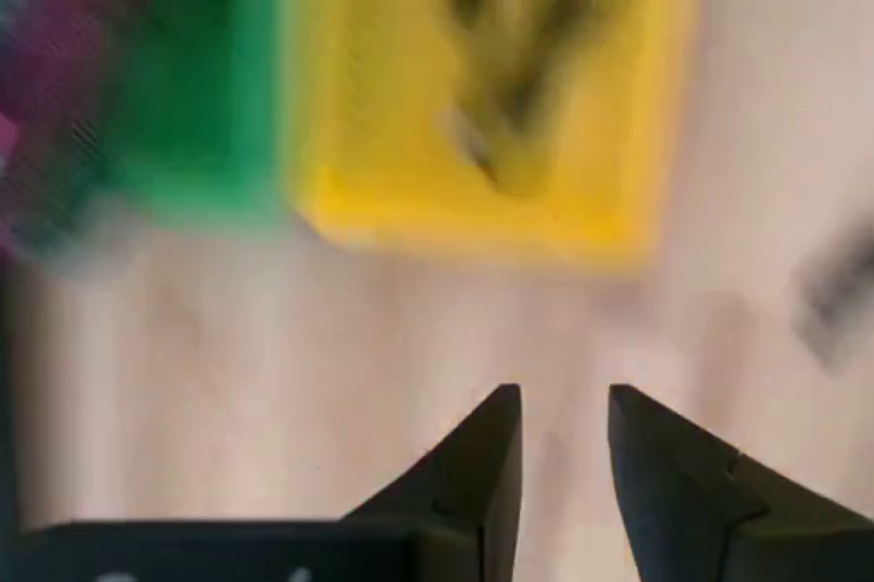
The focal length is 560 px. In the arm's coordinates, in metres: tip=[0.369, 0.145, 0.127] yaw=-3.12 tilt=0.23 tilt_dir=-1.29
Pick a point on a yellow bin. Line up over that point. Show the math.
Yellow bin: pixel (481, 128)
Spot straight below the gripper: (561, 321)
Offset right in the image ≈ -0.031 m
Offset up in the image ≈ 0.079 m
Image right, in the arm's axes = (cos(yaw), sin(yaw)) = (cos(-3.12), sin(-3.12)) = (-1.000, -0.022)
Image up, in the arm's axes = (-sin(yaw), cos(yaw)) = (0.022, -1.000)
Move = offset right × image right + offset up × image up = -0.031 × (-1.000, -0.022) + 0.079 × (0.022, -1.000) = (0.033, -0.078) m
Target = tip + move = (0.369, 0.145) + (0.033, -0.078) = (0.402, 0.067) m
Distance to move = √(0.033² + (-0.078)²) = 0.085 m
Lined up before the move (within 0.02 m)? 0.085 ≥ 0.02, so no
